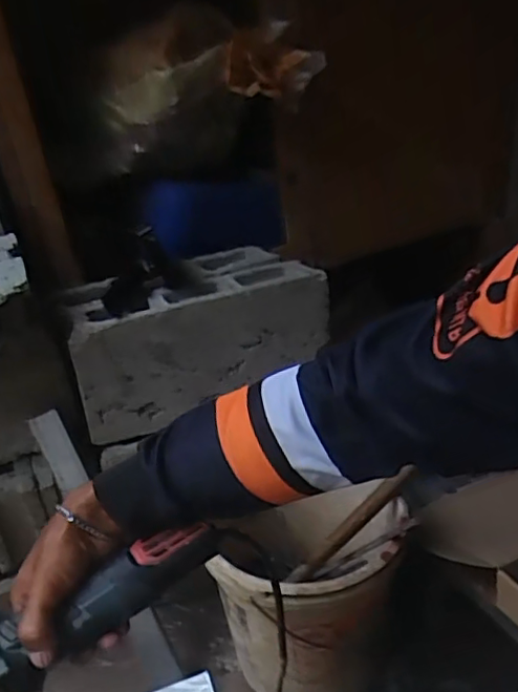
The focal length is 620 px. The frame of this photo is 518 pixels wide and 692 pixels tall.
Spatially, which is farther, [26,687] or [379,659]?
[379,659]

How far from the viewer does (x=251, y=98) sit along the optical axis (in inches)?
39.59

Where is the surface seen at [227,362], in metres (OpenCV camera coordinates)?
(-0.052, 0.029, 0.958)

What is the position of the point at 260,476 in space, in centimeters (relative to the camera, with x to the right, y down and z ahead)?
(0.0, 9.9, 46.0)

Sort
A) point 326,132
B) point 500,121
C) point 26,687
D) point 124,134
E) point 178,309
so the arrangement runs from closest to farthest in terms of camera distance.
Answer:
1. point 26,687
2. point 178,309
3. point 124,134
4. point 326,132
5. point 500,121

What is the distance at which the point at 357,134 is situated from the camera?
3.972ft

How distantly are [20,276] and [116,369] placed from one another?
7.26 inches

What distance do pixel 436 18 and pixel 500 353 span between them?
1122mm

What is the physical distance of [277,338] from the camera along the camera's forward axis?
38.29 inches

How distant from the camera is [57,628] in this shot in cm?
44.2

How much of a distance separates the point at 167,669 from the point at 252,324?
0.613 metres

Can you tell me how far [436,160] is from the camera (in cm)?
130.0

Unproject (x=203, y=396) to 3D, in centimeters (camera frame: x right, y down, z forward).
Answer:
(-8.8, 8.2, 96.8)

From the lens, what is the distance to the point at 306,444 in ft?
1.451

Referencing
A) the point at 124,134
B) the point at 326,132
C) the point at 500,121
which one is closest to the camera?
the point at 124,134

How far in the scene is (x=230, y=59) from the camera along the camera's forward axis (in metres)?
0.968

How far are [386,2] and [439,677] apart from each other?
1117mm

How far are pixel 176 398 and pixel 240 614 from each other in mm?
332

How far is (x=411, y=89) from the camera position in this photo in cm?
124.9

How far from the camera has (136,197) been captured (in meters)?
1.208

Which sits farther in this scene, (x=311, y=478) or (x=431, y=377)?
(x=311, y=478)

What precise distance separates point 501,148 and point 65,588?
3.978 ft

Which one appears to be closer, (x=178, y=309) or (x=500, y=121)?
(x=178, y=309)
